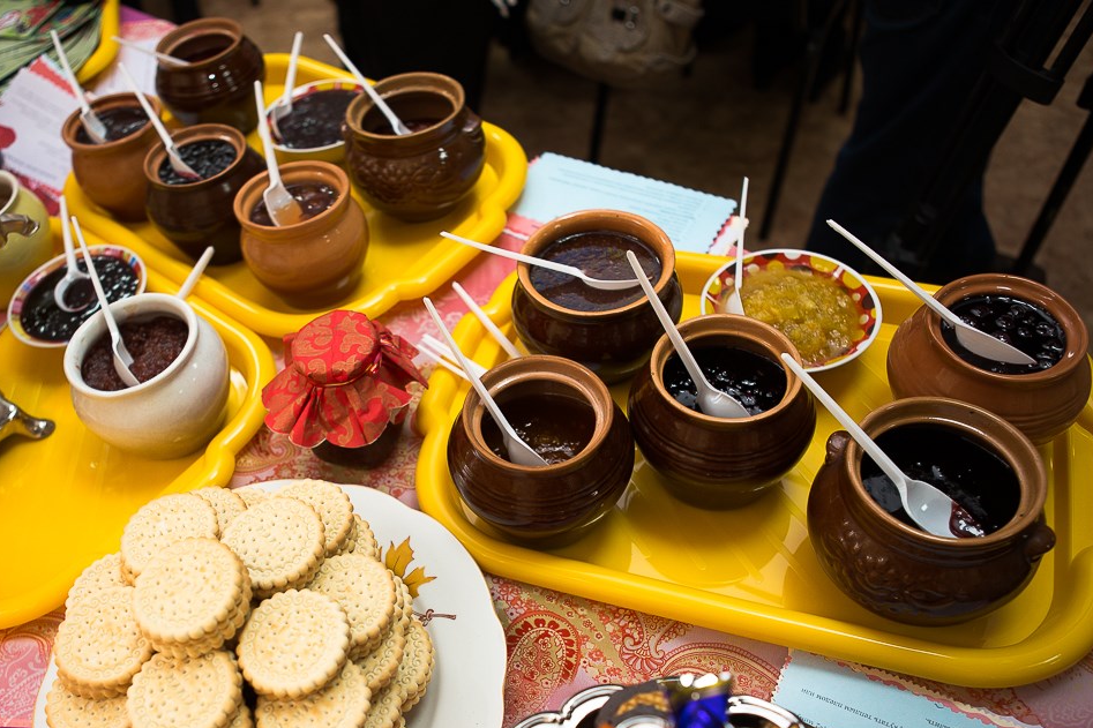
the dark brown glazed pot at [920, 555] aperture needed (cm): 12.0
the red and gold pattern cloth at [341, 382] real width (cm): 10.1
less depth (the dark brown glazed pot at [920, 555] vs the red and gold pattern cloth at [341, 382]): dark brown glazed pot
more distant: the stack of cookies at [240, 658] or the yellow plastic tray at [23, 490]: yellow plastic tray
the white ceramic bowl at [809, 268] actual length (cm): 11.4
